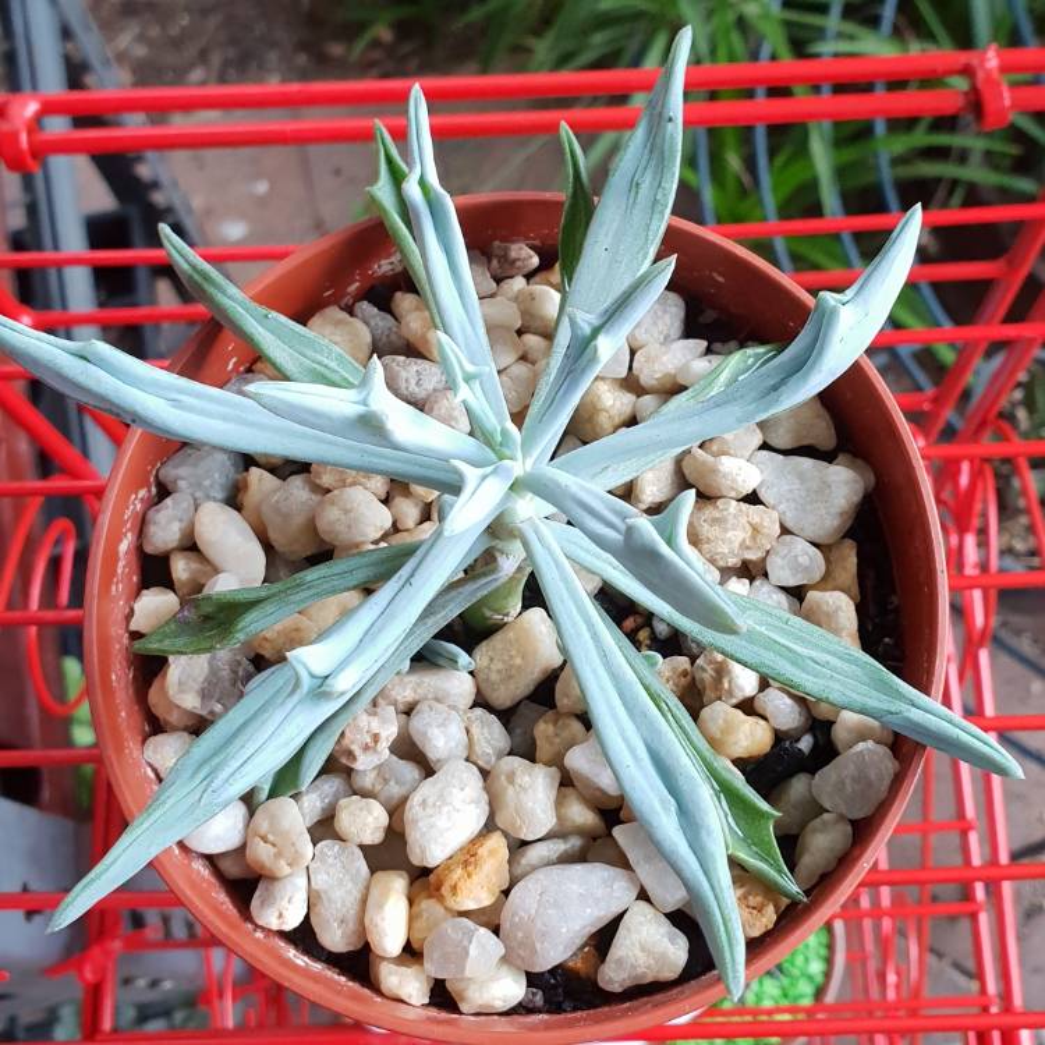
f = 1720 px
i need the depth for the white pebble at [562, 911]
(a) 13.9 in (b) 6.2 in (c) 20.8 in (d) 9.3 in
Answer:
(d)
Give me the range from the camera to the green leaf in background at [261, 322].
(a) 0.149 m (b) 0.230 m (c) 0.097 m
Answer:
(b)
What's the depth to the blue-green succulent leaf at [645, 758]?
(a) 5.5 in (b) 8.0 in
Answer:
(b)
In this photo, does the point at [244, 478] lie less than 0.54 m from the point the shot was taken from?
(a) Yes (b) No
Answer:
(a)
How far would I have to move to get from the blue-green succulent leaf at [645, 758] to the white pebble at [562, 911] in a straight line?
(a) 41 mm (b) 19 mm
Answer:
(a)
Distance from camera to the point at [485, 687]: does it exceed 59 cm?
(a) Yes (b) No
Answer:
(b)
